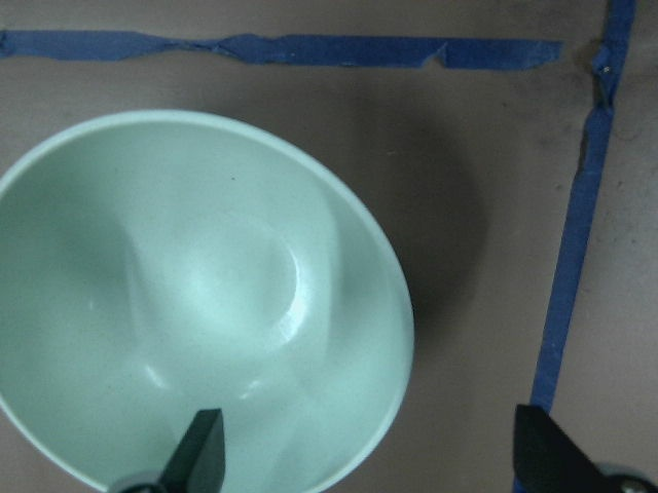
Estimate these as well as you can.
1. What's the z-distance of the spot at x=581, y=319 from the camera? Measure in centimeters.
19.4
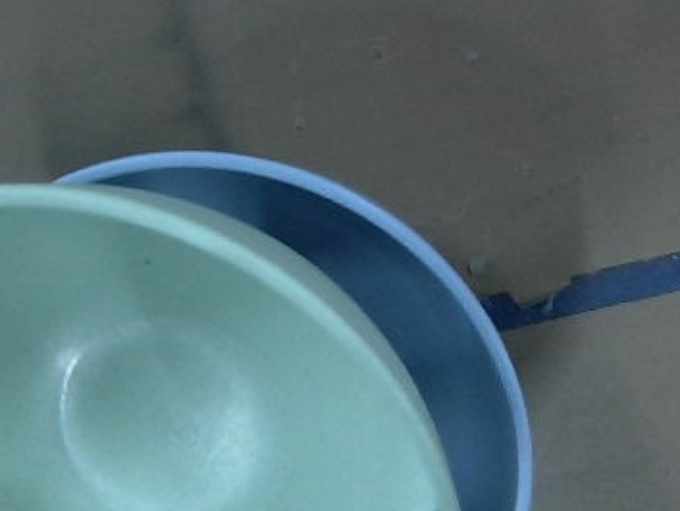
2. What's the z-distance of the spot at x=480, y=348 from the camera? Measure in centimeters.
20.9
